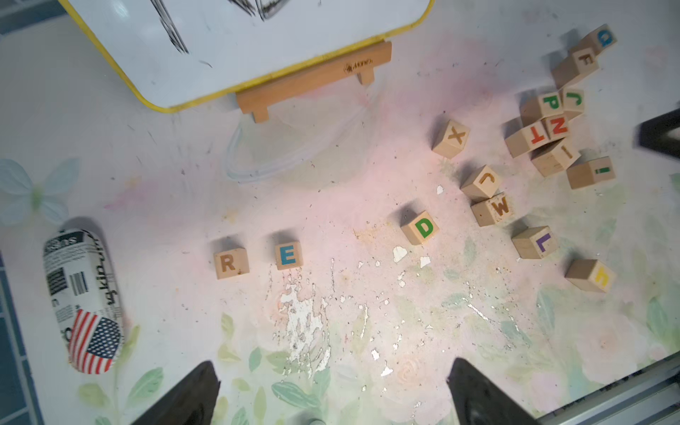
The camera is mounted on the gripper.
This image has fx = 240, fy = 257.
How far left/right must the TCP travel to sit in line with the light-wood letter block at pixel (230,261)? No need to be exact. -> Left by 12 cm
What's the sideways correction so the jaws line up with the small light-wood cube at pixel (589,273)? No need to be exact. -> Right by 32 cm
How far should the hand move laterally to line up with the plain block at pixel (480,186)? No need to be exact. -> Right by 18 cm
